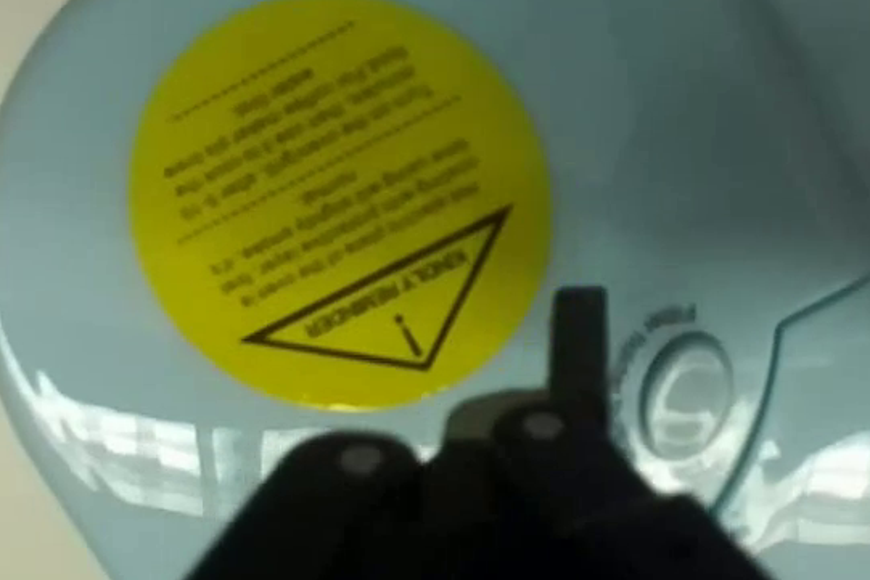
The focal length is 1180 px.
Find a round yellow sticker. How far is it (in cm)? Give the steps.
Pixel: (343, 203)
Opposite edges: (129, 202), (552, 202)
Size in pixels = 552 - 129 = 423 px
Actual size ~ 6.4 cm
Distance from the camera = focal length * actual size / size in pixels = 1180 * 6.4 / 423 = 17.9 cm
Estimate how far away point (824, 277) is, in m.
0.17
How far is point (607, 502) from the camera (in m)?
0.11
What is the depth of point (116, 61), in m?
0.17
